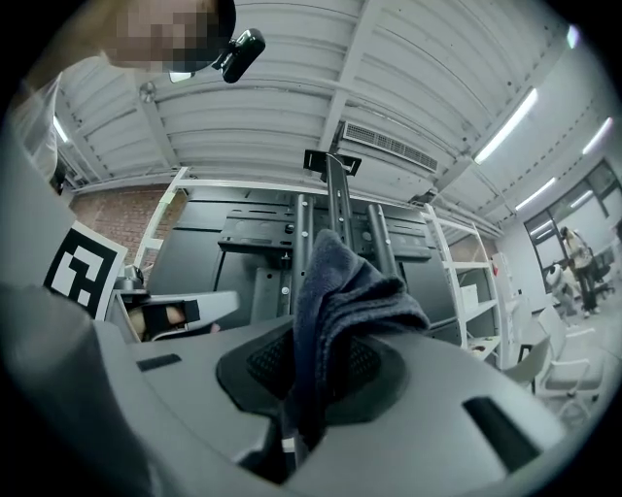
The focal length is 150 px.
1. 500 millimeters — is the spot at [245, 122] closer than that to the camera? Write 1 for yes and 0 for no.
0
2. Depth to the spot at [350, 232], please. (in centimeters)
40.8 centimeters
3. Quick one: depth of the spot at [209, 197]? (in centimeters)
52.0 centimeters
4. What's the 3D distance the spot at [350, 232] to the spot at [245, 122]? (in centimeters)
174.9 centimeters
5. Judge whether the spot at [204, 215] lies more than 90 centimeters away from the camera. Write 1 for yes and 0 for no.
0
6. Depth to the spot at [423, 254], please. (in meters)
0.427 meters
